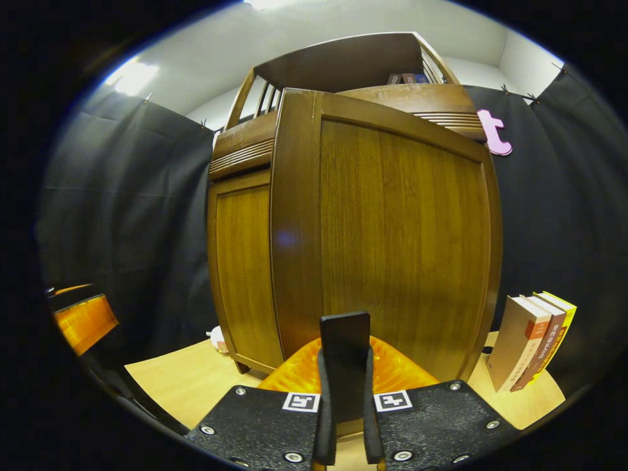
Seen from the camera, of the spot at 476,136 and the spot at 339,167 the further one is the spot at 476,136.
The spot at 475,154 lies at a distance from the spot at 299,171 of about 24 centimeters.
The spot at 195,372 has a depth from the camera of 46 centimeters.
The spot at 321,196 appears at a camera distance of 17 centimeters.
The real-world distance between the spot at 476,136 and the spot at 339,167 is approximately 25 centimeters.
From where the picture was taken, the spot at 363,125 is about 17 centimeters away.
The distance from the spot at 195,372 to the spot at 363,125 is 82 centimeters.
The z-distance from the camera to the spot at 475,154 is 20 centimeters.
